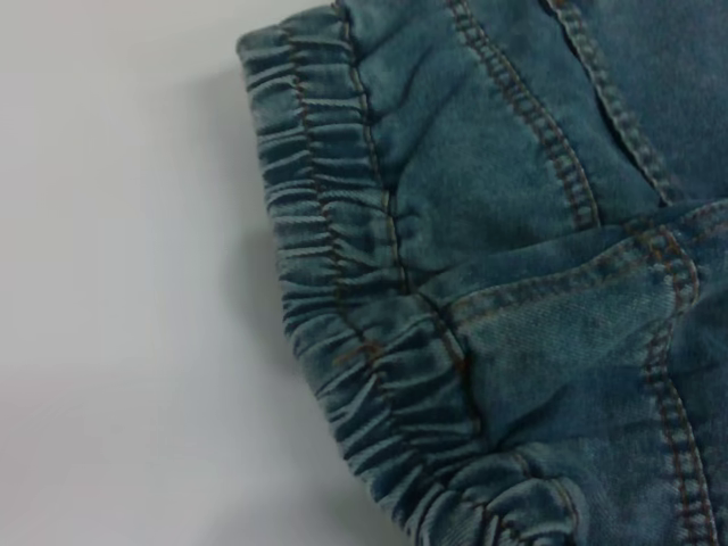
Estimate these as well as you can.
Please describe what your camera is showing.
A blue denim garment with a gathered elastic waistband lies on a plain, pale surface. Its seams have visible rows of brownish stitching, and the fabric is folded and wrinkled in places. The left side of the view is mostly empty surface.
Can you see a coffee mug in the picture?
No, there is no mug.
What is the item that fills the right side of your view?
A blue denim garment.
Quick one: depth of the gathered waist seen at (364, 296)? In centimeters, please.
24.1 centimetres
